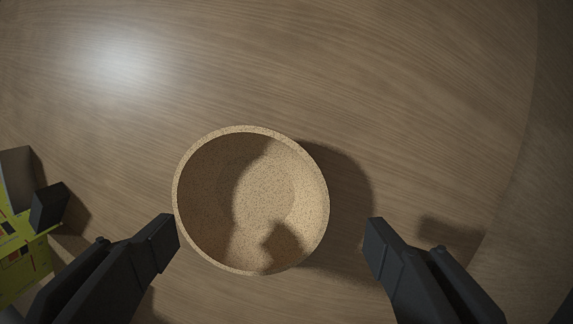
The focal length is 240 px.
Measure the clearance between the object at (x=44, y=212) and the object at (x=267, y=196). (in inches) 7 in
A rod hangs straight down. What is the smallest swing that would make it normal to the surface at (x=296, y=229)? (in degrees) 48 deg
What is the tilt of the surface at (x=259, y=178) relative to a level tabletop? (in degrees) 0 deg
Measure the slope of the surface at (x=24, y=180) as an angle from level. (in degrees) 90 deg
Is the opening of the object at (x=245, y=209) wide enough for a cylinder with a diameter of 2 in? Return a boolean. true
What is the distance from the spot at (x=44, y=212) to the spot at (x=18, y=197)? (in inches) 3 in
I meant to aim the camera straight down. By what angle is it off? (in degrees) 11 deg
